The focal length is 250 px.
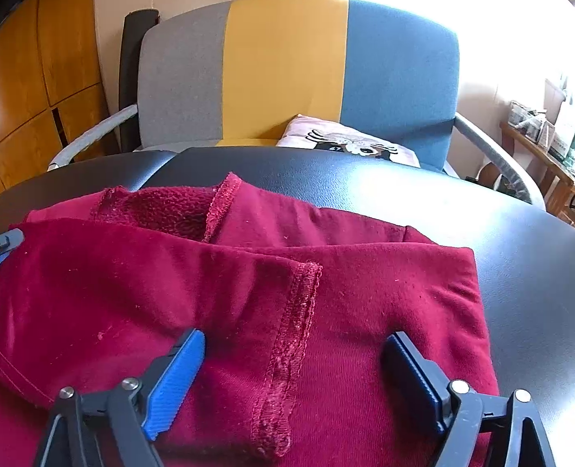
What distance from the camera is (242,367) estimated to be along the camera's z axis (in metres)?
0.094

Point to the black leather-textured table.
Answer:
(519, 263)

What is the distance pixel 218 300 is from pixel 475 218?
24.8cm

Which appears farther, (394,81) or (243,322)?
(394,81)

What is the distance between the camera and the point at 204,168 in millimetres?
257

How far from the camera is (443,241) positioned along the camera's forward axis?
0.178 metres

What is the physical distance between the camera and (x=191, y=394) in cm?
8.6

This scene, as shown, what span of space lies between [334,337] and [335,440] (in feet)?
0.155

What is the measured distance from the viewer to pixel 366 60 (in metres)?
0.578

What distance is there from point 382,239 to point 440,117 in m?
0.720

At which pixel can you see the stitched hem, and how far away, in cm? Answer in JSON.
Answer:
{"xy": [291, 344], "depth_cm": 10.0}

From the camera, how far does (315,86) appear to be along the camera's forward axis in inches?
25.56

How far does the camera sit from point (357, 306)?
0.370ft

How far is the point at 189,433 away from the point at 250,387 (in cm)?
3.4

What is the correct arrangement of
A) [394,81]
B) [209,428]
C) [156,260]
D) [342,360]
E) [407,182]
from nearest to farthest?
1. [209,428]
2. [342,360]
3. [156,260]
4. [407,182]
5. [394,81]

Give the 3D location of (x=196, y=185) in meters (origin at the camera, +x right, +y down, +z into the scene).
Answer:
(-0.089, -0.049, 0.233)

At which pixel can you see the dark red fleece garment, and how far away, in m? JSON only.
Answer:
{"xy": [254, 303], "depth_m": 0.111}

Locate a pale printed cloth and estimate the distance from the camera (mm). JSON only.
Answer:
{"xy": [348, 145], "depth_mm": 592}

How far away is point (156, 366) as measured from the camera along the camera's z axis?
0.239 feet

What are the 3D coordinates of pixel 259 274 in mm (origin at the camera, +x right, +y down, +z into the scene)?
(-14, 20, 119)

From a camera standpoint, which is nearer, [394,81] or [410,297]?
[410,297]
